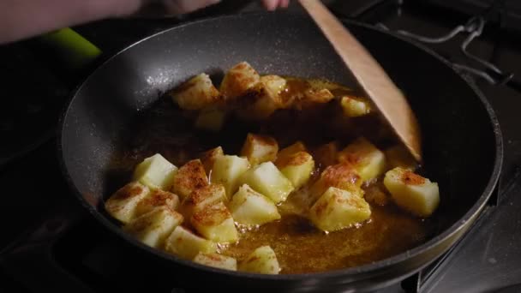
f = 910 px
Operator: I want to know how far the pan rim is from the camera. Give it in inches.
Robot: 19.5 inches
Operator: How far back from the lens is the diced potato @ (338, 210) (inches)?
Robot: 23.3 inches
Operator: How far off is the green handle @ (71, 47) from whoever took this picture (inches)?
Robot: 25.6 inches
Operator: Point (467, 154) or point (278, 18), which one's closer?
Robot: point (467, 154)
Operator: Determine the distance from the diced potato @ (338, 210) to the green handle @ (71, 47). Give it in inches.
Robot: 8.8 inches
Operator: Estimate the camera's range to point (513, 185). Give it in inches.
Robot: 25.4 inches
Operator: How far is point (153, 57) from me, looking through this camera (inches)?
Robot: 28.2 inches
